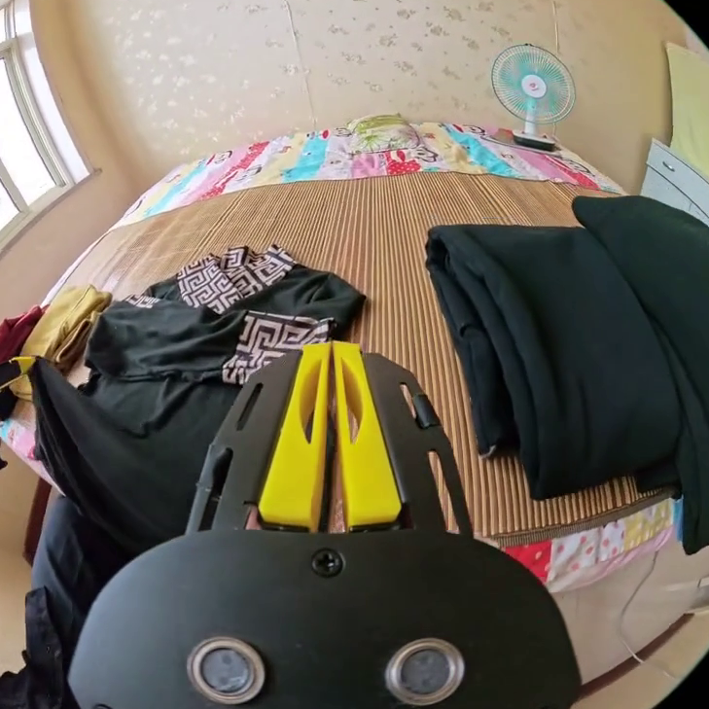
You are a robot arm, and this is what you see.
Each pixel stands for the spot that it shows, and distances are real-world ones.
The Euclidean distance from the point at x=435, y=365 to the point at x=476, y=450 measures 123 millimetres.
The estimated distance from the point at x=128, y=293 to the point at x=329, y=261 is 557 millimetres.
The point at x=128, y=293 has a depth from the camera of 560 millimetres.
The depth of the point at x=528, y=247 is 307 millimetres.
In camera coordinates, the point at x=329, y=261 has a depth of 524 millimetres.
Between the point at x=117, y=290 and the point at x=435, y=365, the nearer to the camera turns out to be the point at x=435, y=365.
